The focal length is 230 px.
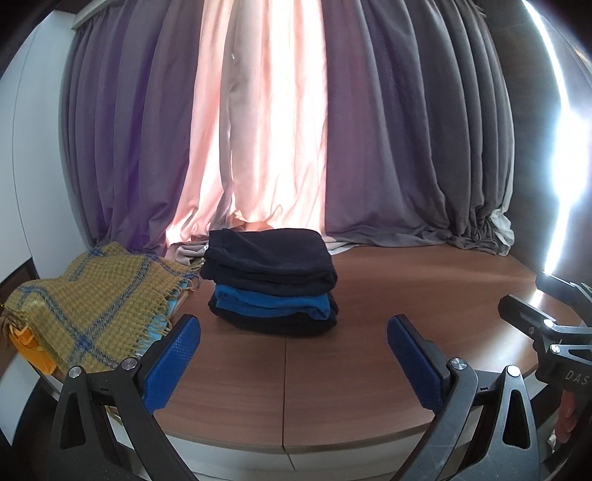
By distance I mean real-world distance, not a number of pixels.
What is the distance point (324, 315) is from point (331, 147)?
1.572ft

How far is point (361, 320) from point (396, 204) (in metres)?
0.397

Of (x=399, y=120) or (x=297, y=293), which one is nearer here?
(x=297, y=293)

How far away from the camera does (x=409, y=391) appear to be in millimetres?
302

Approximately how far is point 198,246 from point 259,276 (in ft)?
1.466

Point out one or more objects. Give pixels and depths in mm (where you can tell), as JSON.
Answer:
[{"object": "yellow plaid fringed blanket", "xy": [93, 300]}, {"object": "brown wooden table", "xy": [407, 296], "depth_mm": 546}]

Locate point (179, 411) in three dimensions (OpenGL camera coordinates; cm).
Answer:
(-19.2, -27.4, -27.9)

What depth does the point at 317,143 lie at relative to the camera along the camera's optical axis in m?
0.591

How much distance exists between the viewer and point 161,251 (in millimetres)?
712

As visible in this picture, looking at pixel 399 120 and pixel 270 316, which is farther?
pixel 399 120

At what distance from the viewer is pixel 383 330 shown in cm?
45.6

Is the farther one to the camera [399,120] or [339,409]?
[399,120]

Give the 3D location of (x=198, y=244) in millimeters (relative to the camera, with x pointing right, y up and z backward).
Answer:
(-331, 20, -752)

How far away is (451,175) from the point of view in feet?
1.999

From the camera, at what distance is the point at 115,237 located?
2.126 ft

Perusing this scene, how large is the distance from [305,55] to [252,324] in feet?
2.171

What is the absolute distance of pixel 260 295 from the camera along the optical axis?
16.00 inches

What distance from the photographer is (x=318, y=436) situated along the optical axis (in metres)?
0.251
